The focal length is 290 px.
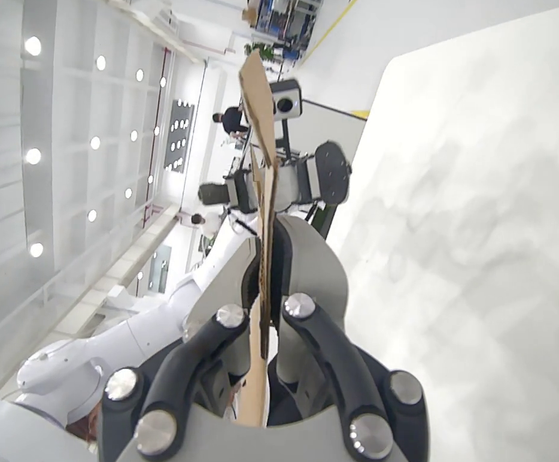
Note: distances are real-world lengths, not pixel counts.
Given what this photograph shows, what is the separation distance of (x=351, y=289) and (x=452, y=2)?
174.2 cm

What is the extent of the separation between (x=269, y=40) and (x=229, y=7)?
0.870m

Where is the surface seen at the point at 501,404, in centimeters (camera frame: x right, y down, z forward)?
(18.0, 14.0, 21.7)

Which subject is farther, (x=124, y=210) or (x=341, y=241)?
(x=124, y=210)

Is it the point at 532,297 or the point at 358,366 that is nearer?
the point at 358,366

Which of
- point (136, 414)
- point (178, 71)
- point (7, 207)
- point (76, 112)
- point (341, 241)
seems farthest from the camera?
point (178, 71)

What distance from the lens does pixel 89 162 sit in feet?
17.004

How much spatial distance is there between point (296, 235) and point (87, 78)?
619.7 cm

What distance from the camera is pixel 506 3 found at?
3.449ft

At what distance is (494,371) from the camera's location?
230 millimetres

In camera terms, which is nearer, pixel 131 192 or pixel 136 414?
pixel 136 414

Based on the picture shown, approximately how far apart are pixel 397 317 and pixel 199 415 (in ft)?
1.223

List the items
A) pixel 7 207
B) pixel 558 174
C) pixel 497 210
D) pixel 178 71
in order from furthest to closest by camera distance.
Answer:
pixel 178 71
pixel 7 207
pixel 497 210
pixel 558 174

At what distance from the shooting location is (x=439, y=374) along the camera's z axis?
290 mm

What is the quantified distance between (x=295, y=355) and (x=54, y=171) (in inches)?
231.14

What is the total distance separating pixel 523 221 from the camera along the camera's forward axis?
23.4 cm

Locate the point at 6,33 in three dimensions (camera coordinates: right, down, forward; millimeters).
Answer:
(-3492, -2528, 3265)

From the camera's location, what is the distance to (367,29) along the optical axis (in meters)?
2.519

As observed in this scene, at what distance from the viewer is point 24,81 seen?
12.633ft

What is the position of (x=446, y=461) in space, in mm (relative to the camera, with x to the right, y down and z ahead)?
(159, 220, 253)

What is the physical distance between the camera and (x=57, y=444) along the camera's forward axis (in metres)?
0.354

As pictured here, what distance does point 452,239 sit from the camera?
1.029ft

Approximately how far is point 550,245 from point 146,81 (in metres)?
7.679
